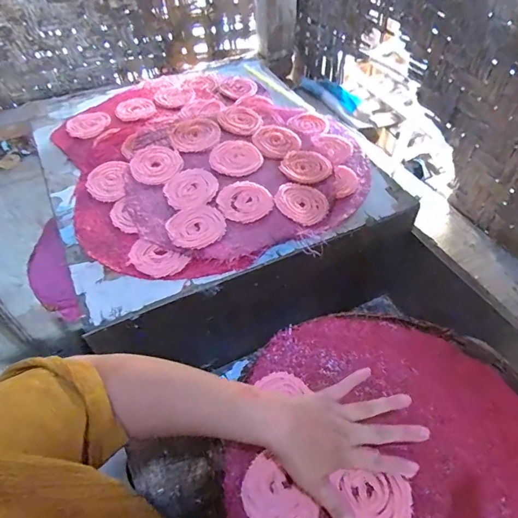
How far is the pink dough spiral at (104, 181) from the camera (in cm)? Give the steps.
Edges: (85, 183), (125, 183)
True span ≈ 6.6 cm
Span in the image = 125 - 85 = 40 px
Focal length ≈ 410 px
Depth = focal length × true span / span in the image = 410 × 6.6 / 40 = 67.7 cm
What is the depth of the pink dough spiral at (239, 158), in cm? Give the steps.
Edges: (209, 158), (263, 158)
True span ≈ 9.3 cm
Span in the image = 263 - 209 = 54 px
Depth = focal length × true span / span in the image = 410 × 9.3 / 54 = 70.6 cm
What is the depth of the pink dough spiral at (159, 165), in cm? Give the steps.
Edges: (129, 164), (183, 164)
True span ≈ 9.2 cm
Span in the image = 183 - 129 = 54 px
Depth = focal length × true span / span in the image = 410 × 9.2 / 54 = 69.9 cm
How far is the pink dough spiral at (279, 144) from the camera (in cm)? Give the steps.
Edges: (252, 142), (301, 142)
True span ≈ 8.9 cm
Span in the image = 301 - 252 = 49 px
Depth = focal length × true span / span in the image = 410 × 8.9 / 49 = 74.5 cm
